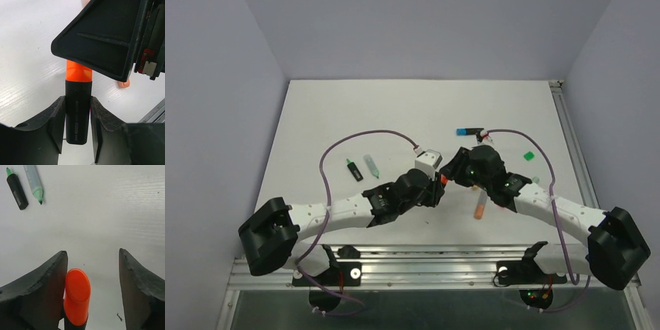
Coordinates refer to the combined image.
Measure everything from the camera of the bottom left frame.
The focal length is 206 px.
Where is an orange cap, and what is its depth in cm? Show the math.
Position in the image: (77, 296)
Edge pixels: (74, 325), (79, 269)
Size in the image = √((79 − 74)² + (325 − 269)²) = 56 px
Actual size ≈ 3.9 cm
Depth = focal length × actual size ÷ size in the image = 206 × 3.9 ÷ 56 = 14.3 cm
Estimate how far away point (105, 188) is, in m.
0.281
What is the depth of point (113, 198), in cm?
27.4
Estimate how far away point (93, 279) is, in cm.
31.0
